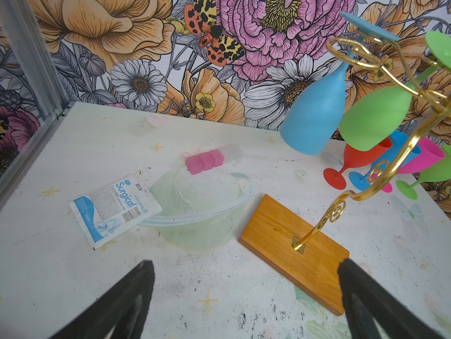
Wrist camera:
Tell me whether the surgical packet sits left of the fingers. (yes/no) Answer: yes
Advance the TCP 100 mm along its approach direction: would it remain short of the surgical packet? (yes/no) Answer: yes
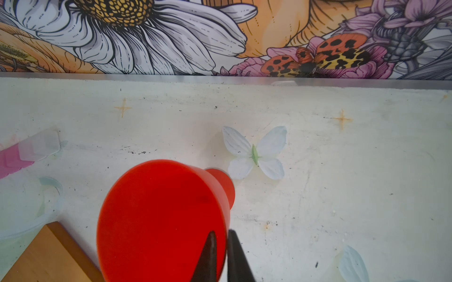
Tell me whether the fabric butterfly at pixel (x=338, y=53) sits left of the fingers. (yes/no) Answer: no
Advance the TCP 380 mm along its approach direction: would it remain short of the fabric butterfly at pixel (x=338, y=53)? (yes/no) Answer: no
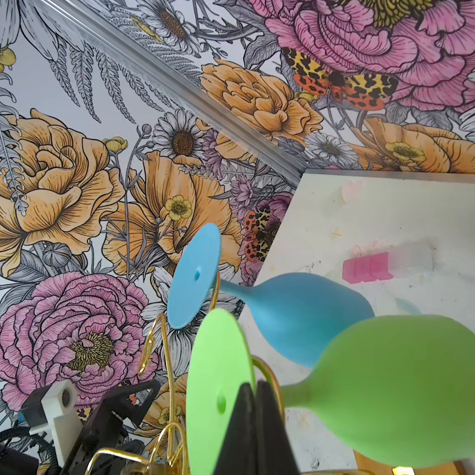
Tell me whether the fabric butterfly at pixel (x=366, y=88) sits left of the fingers. (yes/no) Answer: no
Advance the TCP 630 mm along its approach direction: would it remain short of the fabric butterfly at pixel (x=366, y=88)? (yes/no) Answer: no
